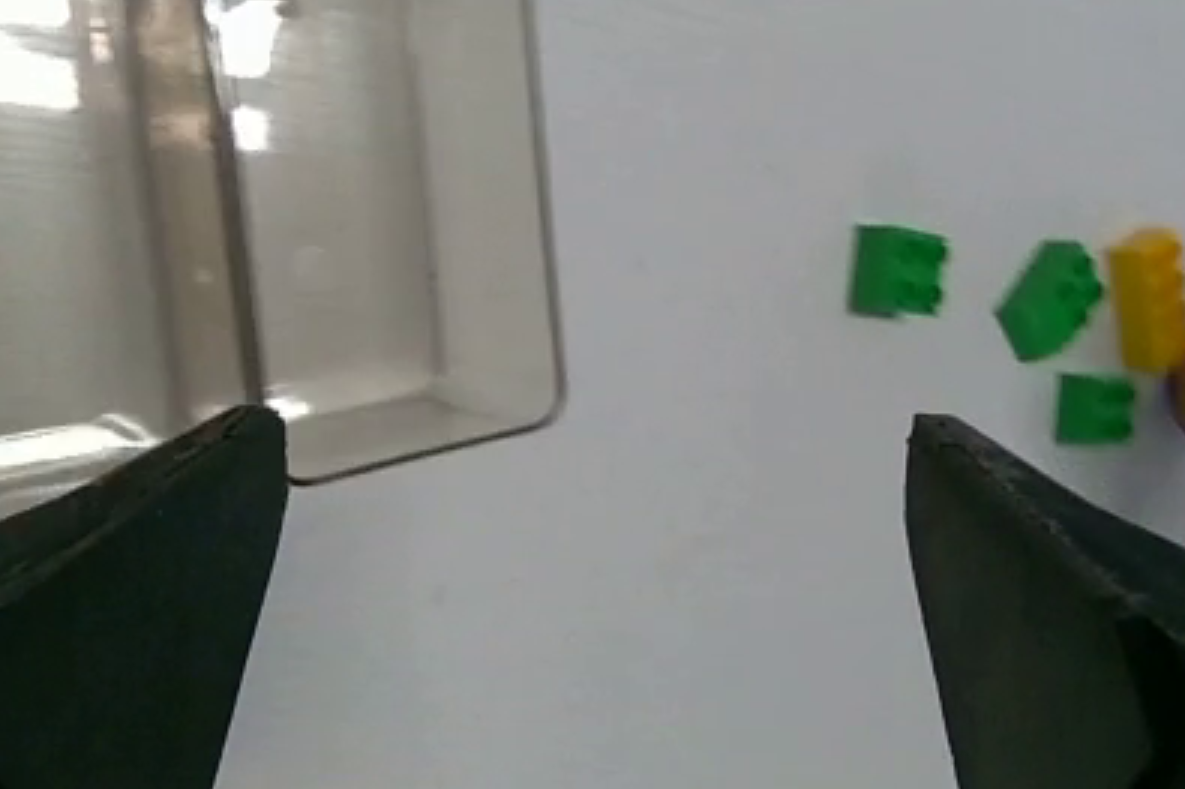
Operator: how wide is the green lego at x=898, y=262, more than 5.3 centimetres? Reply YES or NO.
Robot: NO
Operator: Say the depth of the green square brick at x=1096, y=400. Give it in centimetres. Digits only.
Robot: 53.6
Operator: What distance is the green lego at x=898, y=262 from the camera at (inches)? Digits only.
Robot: 17.4
